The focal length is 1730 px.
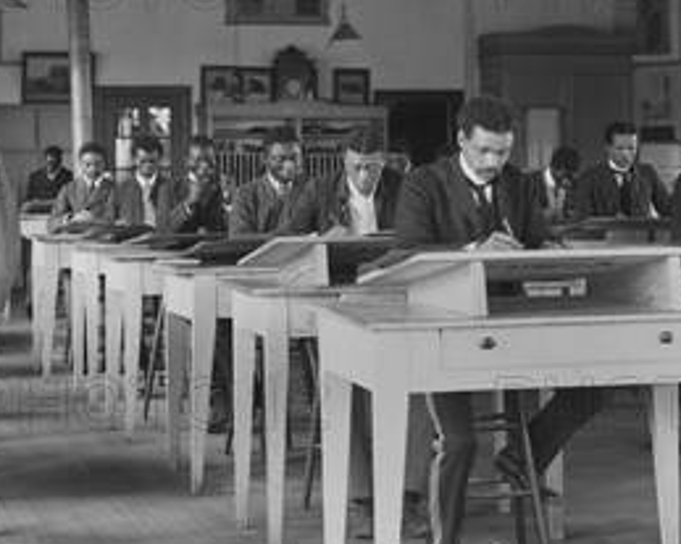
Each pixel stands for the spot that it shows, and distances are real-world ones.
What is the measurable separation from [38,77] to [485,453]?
1175 cm

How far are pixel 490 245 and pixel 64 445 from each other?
3861 mm

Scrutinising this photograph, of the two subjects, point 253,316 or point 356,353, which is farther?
point 253,316

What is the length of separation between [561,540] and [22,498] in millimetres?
2180

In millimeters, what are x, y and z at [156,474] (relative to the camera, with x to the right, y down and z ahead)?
(-794, 871, 7500)

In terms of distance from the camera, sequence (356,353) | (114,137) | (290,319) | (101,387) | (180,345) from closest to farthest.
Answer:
(356,353) → (290,319) → (180,345) → (101,387) → (114,137)

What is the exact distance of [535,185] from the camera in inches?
235

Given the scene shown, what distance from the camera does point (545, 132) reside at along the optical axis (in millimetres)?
19650

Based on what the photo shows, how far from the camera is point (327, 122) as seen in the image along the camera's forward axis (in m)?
19.0

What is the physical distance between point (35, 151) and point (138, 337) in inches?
433

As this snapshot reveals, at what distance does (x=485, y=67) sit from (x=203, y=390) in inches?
536

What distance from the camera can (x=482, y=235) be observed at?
5746 millimetres

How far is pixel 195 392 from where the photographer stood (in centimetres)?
689

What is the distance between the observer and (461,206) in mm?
5736

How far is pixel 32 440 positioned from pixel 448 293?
4.11 m

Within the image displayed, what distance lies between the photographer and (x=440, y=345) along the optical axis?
4580mm

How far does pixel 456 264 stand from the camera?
15.4 feet

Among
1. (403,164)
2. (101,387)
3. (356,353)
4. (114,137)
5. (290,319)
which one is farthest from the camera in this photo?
(114,137)

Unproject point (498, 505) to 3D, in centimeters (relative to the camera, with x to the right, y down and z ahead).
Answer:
(60, 89, 671)

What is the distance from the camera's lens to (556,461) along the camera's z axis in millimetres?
6463

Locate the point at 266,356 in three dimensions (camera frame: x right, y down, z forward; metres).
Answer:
(-0.26, 0.29, 6.08)

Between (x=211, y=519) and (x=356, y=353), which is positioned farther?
(x=211, y=519)

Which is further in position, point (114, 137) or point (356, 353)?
point (114, 137)
